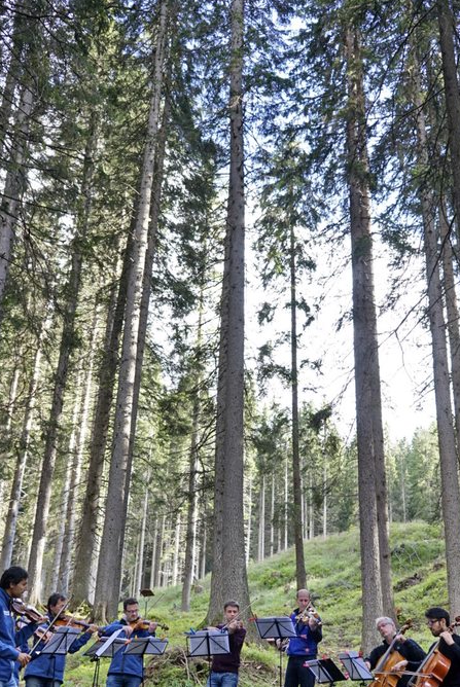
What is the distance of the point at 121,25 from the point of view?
15836 mm

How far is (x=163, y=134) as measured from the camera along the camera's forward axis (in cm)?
1700

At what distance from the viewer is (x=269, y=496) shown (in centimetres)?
5712

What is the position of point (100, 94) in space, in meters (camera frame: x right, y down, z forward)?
(-1.85, -3.56, 9.28)

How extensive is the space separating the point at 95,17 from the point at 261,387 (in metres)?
12.6

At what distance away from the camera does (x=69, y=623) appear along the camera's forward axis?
7879 millimetres

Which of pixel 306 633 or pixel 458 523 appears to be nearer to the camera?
pixel 306 633

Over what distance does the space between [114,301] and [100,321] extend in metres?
6.14

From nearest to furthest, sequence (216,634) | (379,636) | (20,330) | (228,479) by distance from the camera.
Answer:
(216,634) < (379,636) < (228,479) < (20,330)

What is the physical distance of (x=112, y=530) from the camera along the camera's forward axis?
1347 centimetres

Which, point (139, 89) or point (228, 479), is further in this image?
point (139, 89)

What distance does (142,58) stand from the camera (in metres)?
16.8

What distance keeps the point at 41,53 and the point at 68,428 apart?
39.9ft

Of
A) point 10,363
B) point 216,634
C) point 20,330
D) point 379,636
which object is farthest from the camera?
point 10,363

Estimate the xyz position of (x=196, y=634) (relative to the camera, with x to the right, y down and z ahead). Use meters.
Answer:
(-0.45, 3.81, 7.90)

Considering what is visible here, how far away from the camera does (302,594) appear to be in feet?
28.2

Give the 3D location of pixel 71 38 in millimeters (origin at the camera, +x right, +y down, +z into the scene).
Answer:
(-2074, -3987, 8563)

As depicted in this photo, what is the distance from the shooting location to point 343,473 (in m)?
14.3

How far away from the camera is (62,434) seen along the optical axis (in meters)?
18.4

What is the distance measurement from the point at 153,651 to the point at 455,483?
312 inches

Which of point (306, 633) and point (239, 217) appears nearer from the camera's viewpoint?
point (306, 633)

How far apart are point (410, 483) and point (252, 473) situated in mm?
23846

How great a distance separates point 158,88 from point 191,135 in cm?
138
